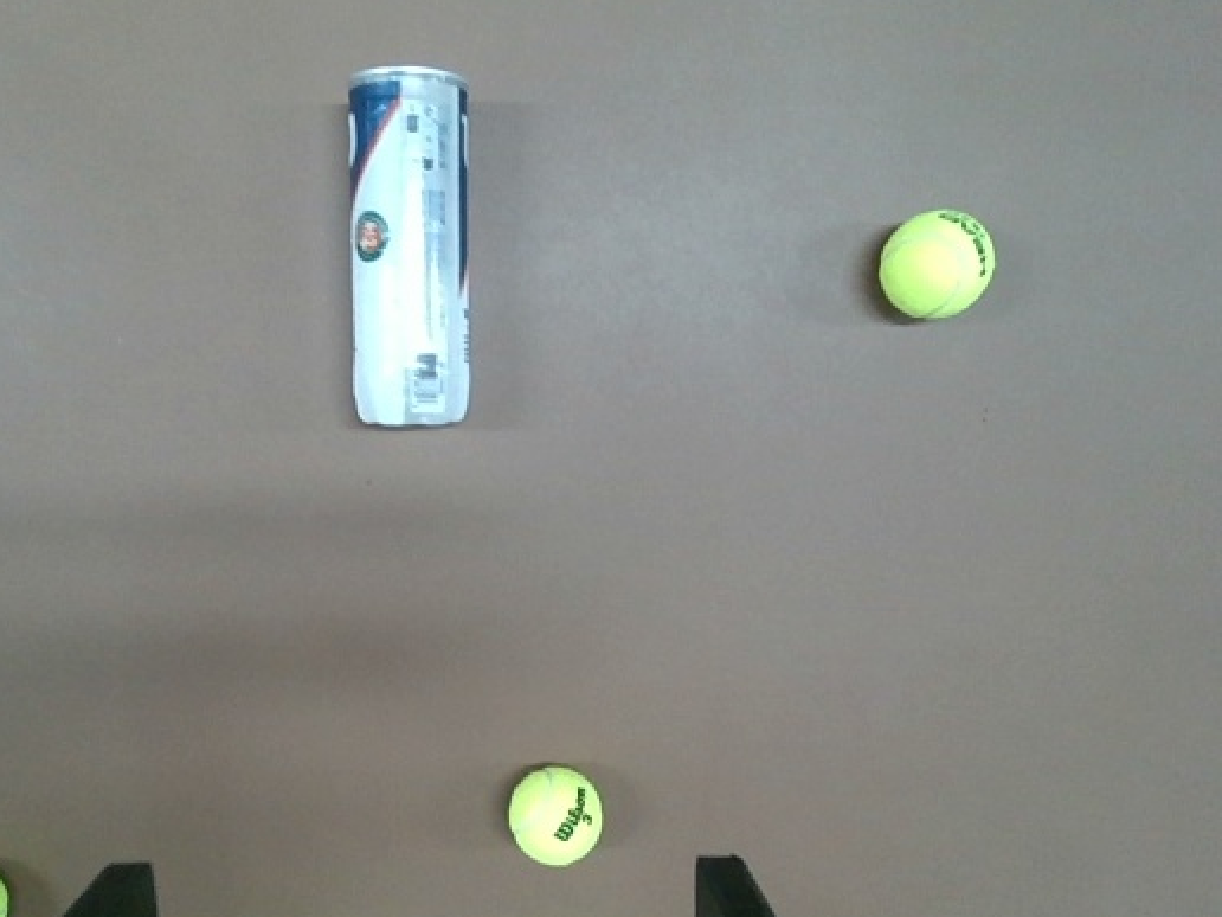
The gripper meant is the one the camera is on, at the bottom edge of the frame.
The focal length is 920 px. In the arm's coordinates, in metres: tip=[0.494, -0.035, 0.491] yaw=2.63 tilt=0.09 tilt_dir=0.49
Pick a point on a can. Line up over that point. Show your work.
Can: at (413, 340)
Going straight down, the gripper lands at: (499, 491)
Error right in the picture ≈ -0.050 m
Error up in the picture ≈ 0.104 m
Picture right, in the arm's axes = (cos(yaw), sin(yaw)) = (cos(2.63), sin(2.63)) = (-0.872, 0.490)
Picture up, in the arm's axes = (-sin(yaw), cos(yaw)) = (-0.490, -0.872)
Move = error right · picture right + error up · picture up = -0.050 · (-0.872, 0.490) + 0.104 · (-0.490, -0.872) = (-0.007, -0.115) m
New position = tip + move = (0.494, -0.035) + (-0.007, -0.115) = (0.487, -0.150) m
Distance to move = √((-0.007)² + (-0.115)²) = 0.115 m
Lined up before the move (within 0.02 m)? 0.115 ≥ 0.02, so no
